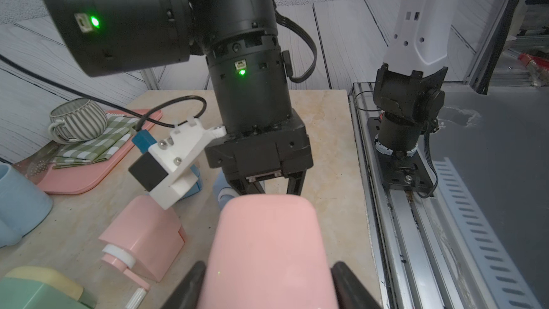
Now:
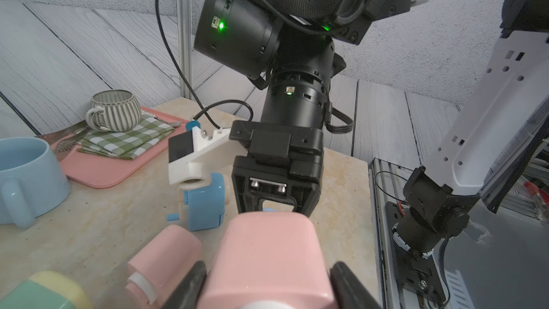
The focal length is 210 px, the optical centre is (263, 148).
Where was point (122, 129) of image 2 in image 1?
[91, 136]
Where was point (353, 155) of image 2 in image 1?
[331, 87]
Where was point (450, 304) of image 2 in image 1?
[438, 188]
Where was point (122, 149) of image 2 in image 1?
[94, 153]
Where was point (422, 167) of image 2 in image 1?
[384, 65]
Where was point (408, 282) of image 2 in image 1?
[393, 182]
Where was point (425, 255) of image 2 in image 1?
[409, 153]
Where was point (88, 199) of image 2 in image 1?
[72, 206]
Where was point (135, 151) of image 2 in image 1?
[108, 151]
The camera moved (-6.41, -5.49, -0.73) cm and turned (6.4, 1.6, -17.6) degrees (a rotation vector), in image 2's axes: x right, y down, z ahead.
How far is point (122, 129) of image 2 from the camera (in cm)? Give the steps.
Same point in image 1: (91, 136)
Lens distortion: small
With the camera's turn undone = (91, 136) rotated by (-6.4, -1.6, 17.6) degrees = (92, 106)
Shift in x = 92 − 122 = -30 px
Pixels from centre = 92 − 263 = -171 px
Depth = (focal length × move right − pixels from centre × move ahead) / shift = (210 × (-6.41) − (-171) × (-0.73)) / (-30) = (-1346.1 − 124.83) / (-30) = -1470.93 / (-30) = 49.0 cm
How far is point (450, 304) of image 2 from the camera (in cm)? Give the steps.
Same point in image 1: (438, 188)
Lens distortion: small, but non-square pixels can throw off triangulation
Estimated depth ≈ 32.1 cm
